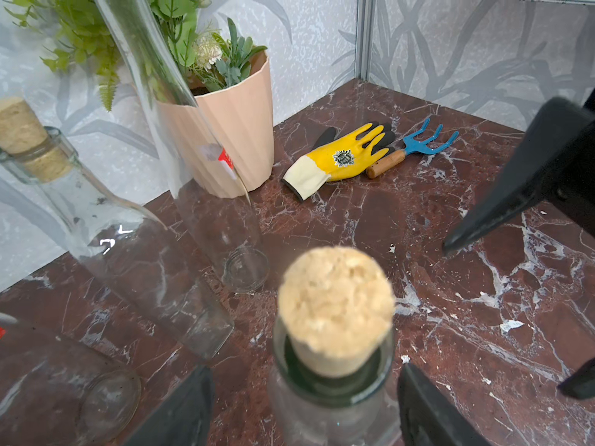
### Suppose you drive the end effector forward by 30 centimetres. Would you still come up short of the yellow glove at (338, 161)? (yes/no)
yes

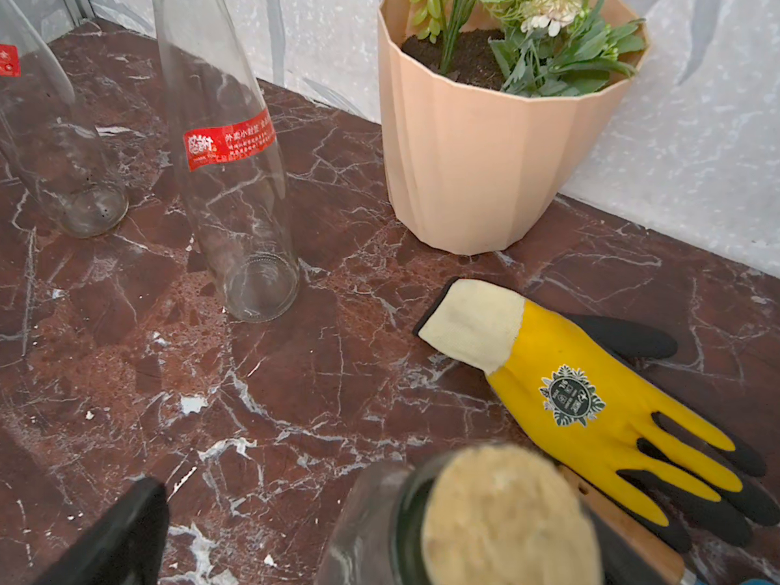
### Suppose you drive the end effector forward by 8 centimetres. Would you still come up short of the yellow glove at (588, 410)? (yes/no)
yes

